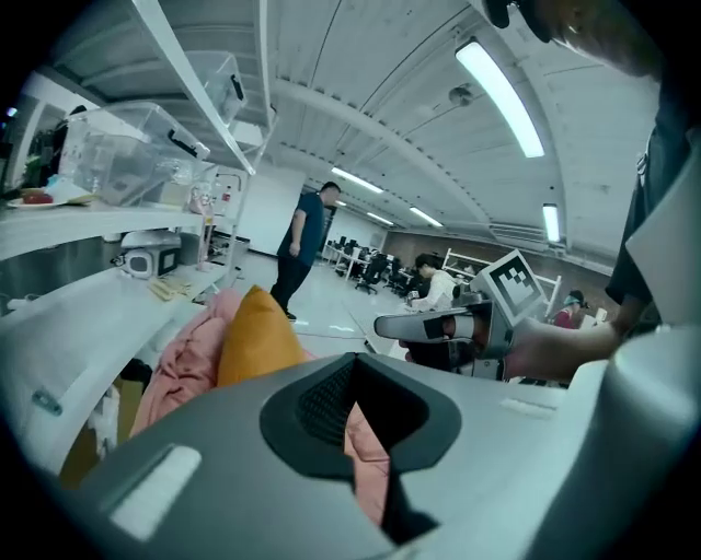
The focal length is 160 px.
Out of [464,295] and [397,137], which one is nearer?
[464,295]

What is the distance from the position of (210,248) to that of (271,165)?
302.1 cm

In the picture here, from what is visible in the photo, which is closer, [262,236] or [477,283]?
[477,283]

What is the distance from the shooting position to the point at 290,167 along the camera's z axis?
403.4 centimetres

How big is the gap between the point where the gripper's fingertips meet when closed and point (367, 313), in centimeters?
303.3

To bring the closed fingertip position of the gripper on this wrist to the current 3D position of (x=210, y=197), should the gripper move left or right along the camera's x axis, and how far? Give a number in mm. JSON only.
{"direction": "left", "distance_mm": 757}

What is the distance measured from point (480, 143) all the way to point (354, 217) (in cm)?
410.8

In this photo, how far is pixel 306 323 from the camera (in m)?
2.048

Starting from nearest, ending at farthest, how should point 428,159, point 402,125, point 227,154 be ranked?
1. point 227,154
2. point 402,125
3. point 428,159

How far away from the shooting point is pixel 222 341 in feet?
0.935

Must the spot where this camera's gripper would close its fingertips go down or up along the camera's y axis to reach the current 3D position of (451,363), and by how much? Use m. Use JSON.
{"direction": "down", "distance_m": 0.050}

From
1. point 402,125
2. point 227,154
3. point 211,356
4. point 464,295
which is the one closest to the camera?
point 464,295

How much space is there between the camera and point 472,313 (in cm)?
14.2

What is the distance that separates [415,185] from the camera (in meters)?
3.379

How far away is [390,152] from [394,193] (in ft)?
5.863

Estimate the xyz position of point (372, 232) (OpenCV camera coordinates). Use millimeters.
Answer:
(653, -1393, 5376)

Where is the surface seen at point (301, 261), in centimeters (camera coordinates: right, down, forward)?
(-49.5, -11.8, 154.7)

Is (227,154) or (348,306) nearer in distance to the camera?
(227,154)

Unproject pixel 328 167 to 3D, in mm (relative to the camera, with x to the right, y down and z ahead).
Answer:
(-628, -2653, 3680)

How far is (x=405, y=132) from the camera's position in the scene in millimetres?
1922

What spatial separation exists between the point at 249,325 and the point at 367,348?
6.298 feet

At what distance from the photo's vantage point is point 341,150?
290.5 cm

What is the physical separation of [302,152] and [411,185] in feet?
8.738

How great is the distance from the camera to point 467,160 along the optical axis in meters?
1.938

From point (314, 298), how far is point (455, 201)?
3785 mm

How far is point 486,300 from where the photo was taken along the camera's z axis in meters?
0.131

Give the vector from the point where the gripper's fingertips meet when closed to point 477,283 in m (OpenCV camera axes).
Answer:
(0.122, -0.043, 0.041)
